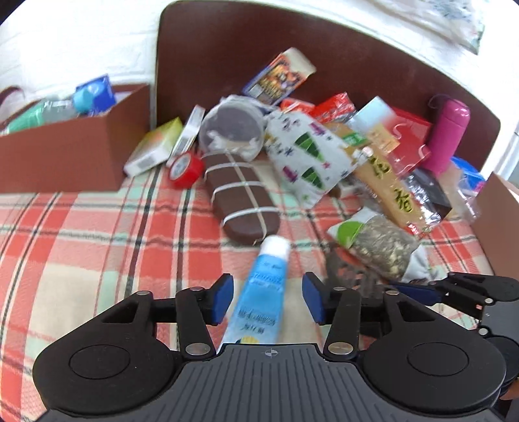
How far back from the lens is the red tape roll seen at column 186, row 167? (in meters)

About 0.274 m.

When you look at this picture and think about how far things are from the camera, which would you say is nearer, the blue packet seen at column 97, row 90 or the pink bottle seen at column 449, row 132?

The blue packet.

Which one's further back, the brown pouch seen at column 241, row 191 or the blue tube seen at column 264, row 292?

The brown pouch.

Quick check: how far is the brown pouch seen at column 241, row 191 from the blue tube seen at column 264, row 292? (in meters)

About 0.112 m.

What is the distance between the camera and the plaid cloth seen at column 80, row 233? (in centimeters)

About 21.2 cm.

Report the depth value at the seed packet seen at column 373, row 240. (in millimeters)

About 245 mm.

